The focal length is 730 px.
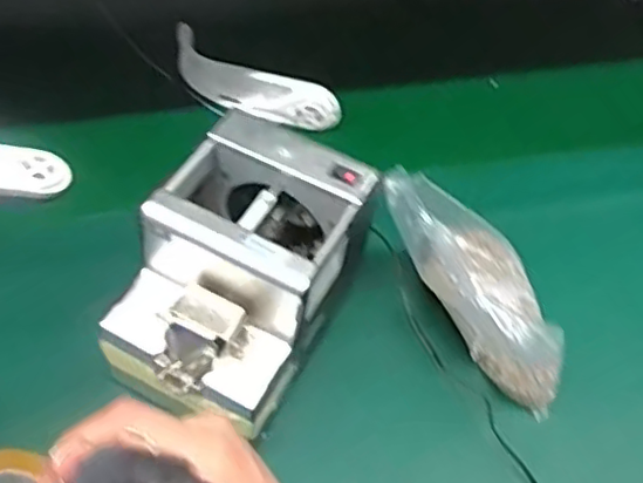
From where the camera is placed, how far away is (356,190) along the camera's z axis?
0.51 meters

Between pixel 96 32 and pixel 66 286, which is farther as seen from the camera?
pixel 96 32

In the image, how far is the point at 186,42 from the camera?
0.79 m

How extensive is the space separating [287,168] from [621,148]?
421 millimetres

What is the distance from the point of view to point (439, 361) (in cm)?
59.4

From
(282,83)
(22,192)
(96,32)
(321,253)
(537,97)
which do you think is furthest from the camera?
(96,32)

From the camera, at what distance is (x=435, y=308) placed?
612 millimetres

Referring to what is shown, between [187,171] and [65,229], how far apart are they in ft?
0.60

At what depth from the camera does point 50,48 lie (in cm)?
158.5

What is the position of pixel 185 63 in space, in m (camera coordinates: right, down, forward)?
(-0.147, -0.192, 0.778)

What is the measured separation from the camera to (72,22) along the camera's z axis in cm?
153.2

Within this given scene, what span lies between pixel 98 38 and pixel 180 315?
1247 millimetres

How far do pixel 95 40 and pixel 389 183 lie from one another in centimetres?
119.8

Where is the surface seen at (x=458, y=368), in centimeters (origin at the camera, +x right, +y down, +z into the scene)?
(10.8, 10.1, 59.4)

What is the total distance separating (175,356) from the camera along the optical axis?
48.9cm

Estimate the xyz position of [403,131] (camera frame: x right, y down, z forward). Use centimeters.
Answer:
(8.4, -11.4, 75.9)

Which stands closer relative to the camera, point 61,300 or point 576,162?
point 61,300

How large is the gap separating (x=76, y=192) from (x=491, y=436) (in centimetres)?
42.3

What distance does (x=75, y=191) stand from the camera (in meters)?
0.68

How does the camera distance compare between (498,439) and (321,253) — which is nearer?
(321,253)

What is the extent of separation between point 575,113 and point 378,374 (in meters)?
0.40

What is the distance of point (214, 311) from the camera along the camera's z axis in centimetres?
48.5

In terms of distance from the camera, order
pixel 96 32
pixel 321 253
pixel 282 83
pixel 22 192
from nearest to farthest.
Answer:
pixel 321 253 < pixel 22 192 < pixel 282 83 < pixel 96 32
